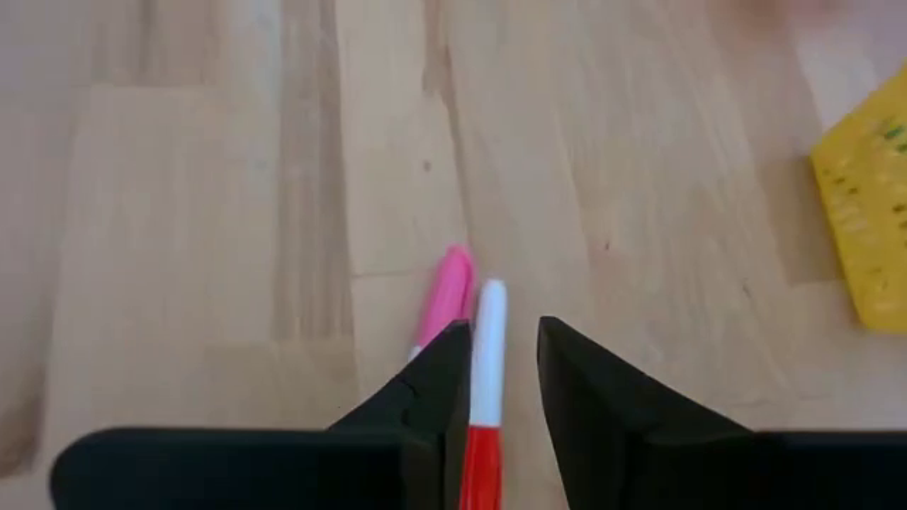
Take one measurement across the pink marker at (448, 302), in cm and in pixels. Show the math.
Real span ≈ 1.7 cm
Edge pixels: (426, 297), (472, 309)
Span in the image = √((472 − 426)² + (309 − 297)²) = 48 px
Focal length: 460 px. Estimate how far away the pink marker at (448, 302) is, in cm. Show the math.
Depth = focal length × real span ÷ span in the image = 460 × 1.7 ÷ 48 = 16.3 cm
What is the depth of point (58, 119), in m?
0.163
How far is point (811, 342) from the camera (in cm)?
19.0
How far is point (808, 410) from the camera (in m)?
0.181
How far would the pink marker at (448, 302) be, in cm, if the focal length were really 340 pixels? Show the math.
Depth = focal length × real span ÷ span in the image = 340 × 1.7 ÷ 48 = 12.0 cm
